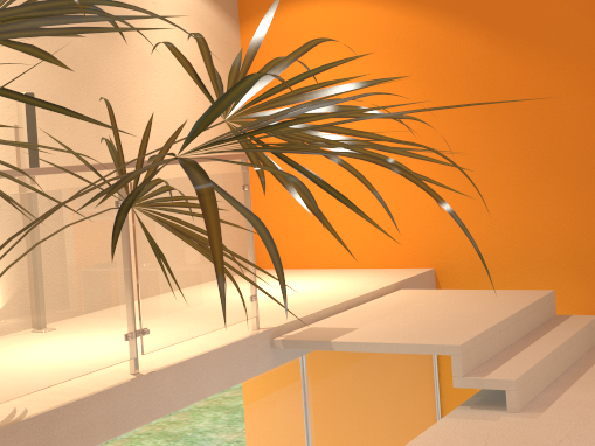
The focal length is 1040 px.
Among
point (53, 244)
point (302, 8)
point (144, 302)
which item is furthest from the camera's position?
point (302, 8)

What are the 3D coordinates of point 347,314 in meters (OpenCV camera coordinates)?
(0.28, 0.52, 5.90)

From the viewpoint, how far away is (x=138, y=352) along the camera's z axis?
194 inches

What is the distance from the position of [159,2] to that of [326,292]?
2.29 m

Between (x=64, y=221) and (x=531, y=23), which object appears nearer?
(x=64, y=221)

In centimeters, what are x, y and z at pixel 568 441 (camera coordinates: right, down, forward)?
(109, 88, 423)

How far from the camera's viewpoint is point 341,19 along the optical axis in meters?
7.46

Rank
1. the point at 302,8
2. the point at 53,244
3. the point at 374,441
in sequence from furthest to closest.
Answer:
the point at 302,8
the point at 374,441
the point at 53,244

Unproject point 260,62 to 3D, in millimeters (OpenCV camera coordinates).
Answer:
(-285, -1223, 7830)

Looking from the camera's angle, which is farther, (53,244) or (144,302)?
(144,302)

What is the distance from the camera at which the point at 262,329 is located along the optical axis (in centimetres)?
531

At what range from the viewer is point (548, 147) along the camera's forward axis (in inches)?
269

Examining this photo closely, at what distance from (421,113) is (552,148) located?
957 millimetres

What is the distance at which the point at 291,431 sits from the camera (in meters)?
5.56

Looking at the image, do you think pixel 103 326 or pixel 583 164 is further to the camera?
pixel 583 164

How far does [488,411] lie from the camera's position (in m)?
4.78

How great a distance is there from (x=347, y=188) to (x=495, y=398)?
2856 millimetres

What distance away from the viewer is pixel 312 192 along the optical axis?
25.3ft

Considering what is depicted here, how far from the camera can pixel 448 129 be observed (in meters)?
7.16

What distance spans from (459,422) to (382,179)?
9.97 feet

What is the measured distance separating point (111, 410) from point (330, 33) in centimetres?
406

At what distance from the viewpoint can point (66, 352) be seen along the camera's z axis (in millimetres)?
4026

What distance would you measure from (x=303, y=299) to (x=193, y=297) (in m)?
1.57
